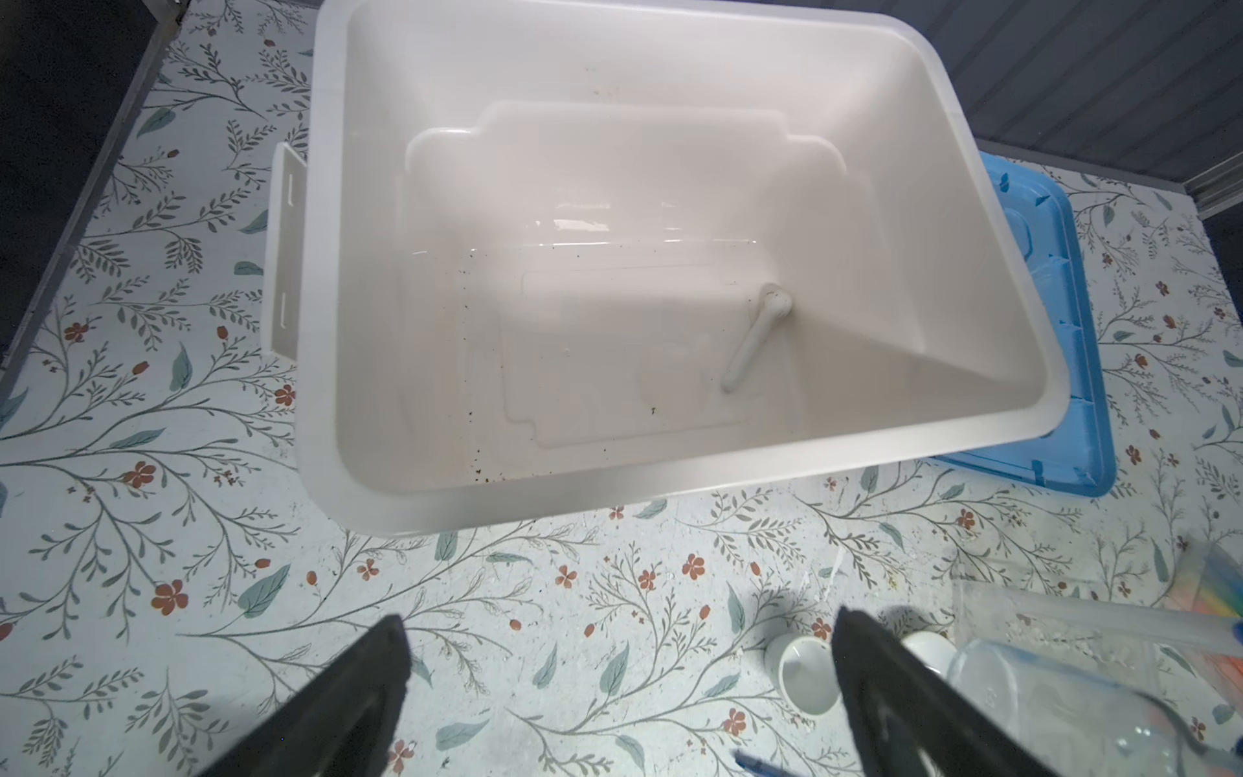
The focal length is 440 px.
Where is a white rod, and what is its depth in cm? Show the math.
Location: (753, 337)
Edge pixels: (737, 387), (781, 288)
Span in the image = √((781 − 737)² + (387 − 288)²) = 108 px
Real span ≈ 8.8 cm
Distance = focal length × real span ÷ span in the image = 440 × 8.8 ÷ 108 = 35.9 cm
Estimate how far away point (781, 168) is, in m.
0.330
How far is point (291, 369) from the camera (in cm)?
30.9
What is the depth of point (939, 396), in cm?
25.4
